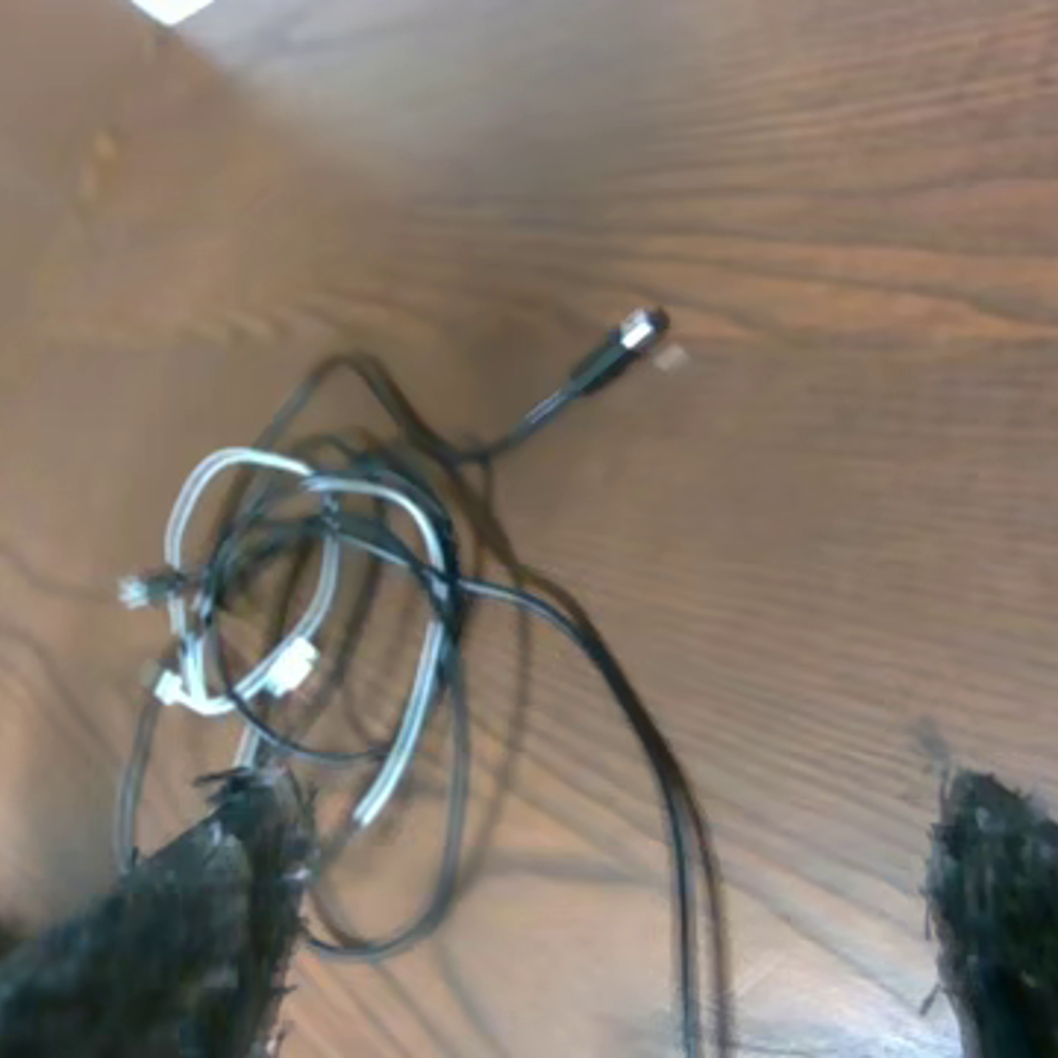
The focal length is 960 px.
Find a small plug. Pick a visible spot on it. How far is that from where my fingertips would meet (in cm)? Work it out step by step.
Where the fingertips would meet: at (591, 874), depth ~ 9.5 cm
Small plug: at (633, 339), depth ~ 35.7 cm
Ahead = object depth - fingertip depth = 35.7 - 9.5 = 26.2 cm
Right of the fingertips ~ 1.5 cm
Down from the fingertips ~ -10.4 cm
Distance = sqrt(ahead**2 + right**2 + down**2) = sqrt(26.2**2 + 1.5**2 + (-10.4)**2) = 28.2 cm
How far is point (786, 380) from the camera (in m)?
0.312
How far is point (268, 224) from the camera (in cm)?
62.6
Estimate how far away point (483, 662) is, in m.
0.363
